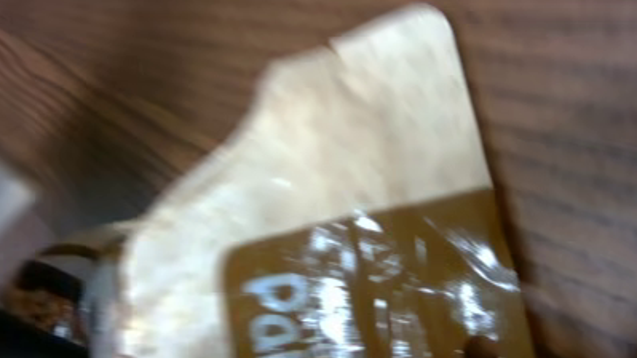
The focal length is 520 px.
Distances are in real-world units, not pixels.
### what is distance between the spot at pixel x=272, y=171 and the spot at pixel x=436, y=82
Straight line: 1.9 in.

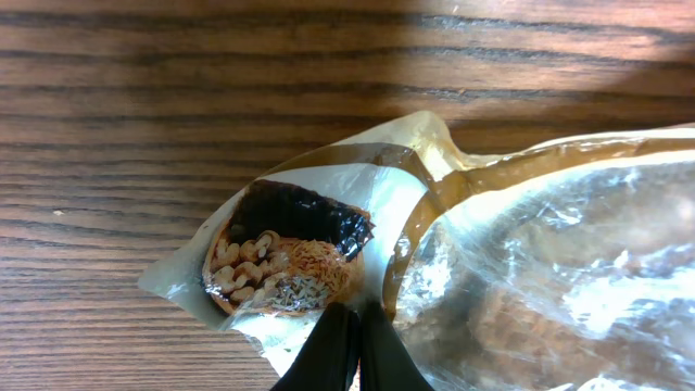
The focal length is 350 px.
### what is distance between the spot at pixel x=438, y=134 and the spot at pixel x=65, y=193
Straight line: 3.2 in.

